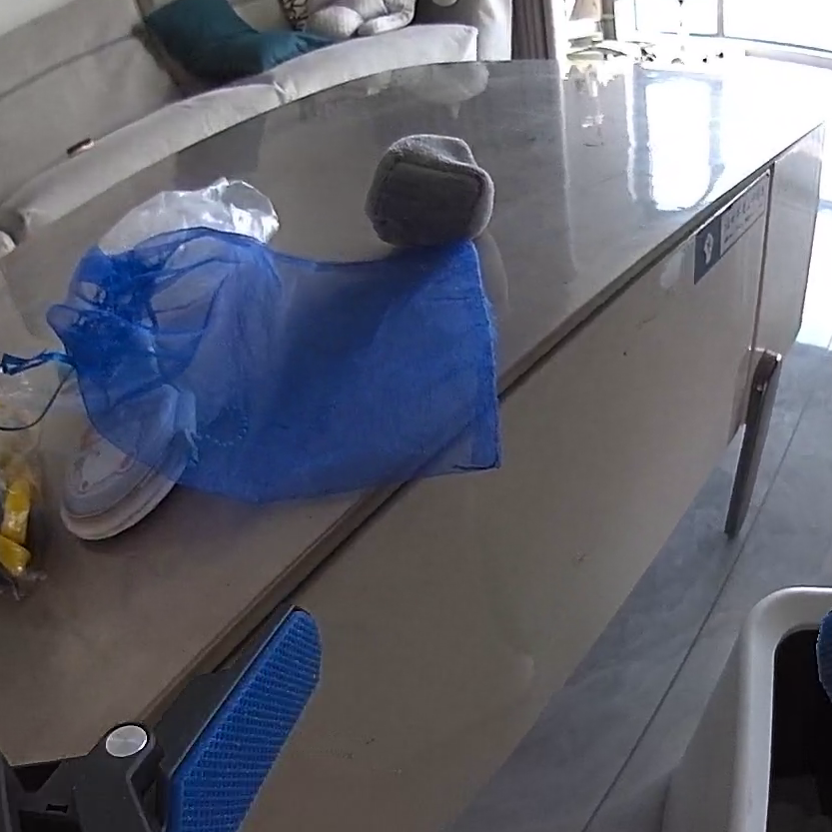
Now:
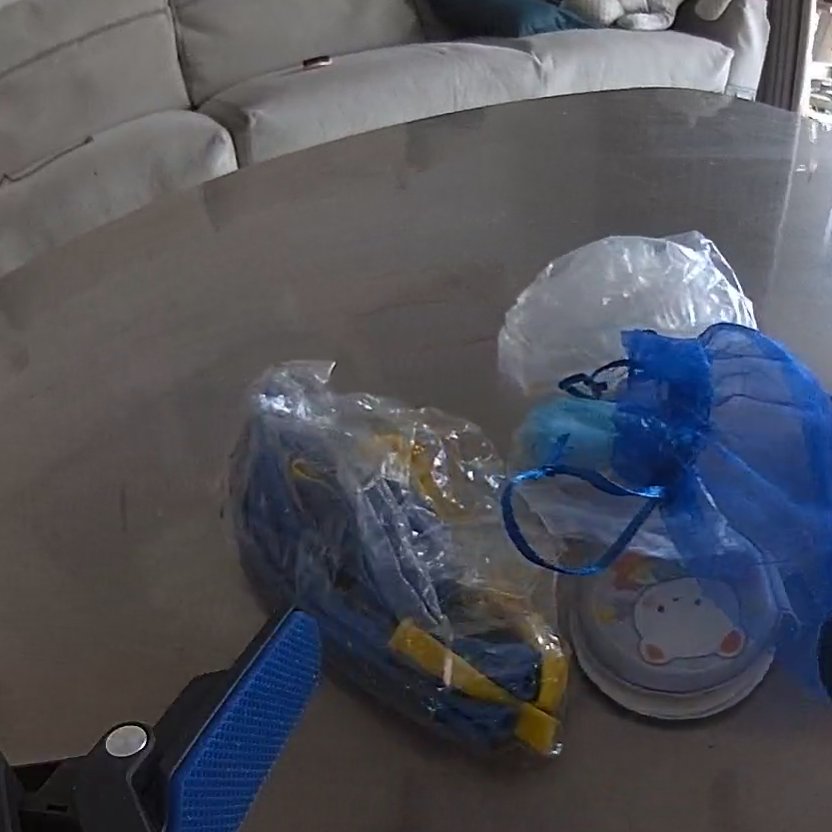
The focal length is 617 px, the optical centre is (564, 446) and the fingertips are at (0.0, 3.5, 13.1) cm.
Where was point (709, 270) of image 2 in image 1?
[204, 201]
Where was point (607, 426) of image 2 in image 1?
[62, 332]
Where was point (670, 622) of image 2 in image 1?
[100, 461]
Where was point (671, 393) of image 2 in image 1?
[101, 289]
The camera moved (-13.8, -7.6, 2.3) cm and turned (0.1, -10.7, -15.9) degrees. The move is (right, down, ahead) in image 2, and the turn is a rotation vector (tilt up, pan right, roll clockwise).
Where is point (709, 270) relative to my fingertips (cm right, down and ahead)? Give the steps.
Match in image 1: (204, 201)
Lens distortion: too large to triangulate
Estimated depth ≈ 22.8 cm
Right of the camera ≈ 5.6 cm
Down from the camera ≈ -6.8 cm
From the fingertips = (right, down, depth) - fingertips = (5.6, -6.8, 22.8) - (0.0, 3.5, 13.1) = (5.6, -10.3, 9.7) cm
Between the fingers? no
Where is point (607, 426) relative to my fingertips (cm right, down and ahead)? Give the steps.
Match in image 1: (62, 332)
Lens distortion: too large to triangulate
Estimated depth ≈ 16.6 cm
Right of the camera = (x - centre x) * depth / focal length = (607 - 564) * 16.6 / 617 = 1.2 cm
Down from the camera = (y - centre y) * depth / focal length = (426 - 446) * 16.6 / 617 = -0.5 cm
From the fingertips = (right, down, depth) - fingertips = (1.2, -0.5, 16.6) - (0.0, 3.5, 13.1) = (1.2, -4.0, 3.5) cm
Between the fingers? no
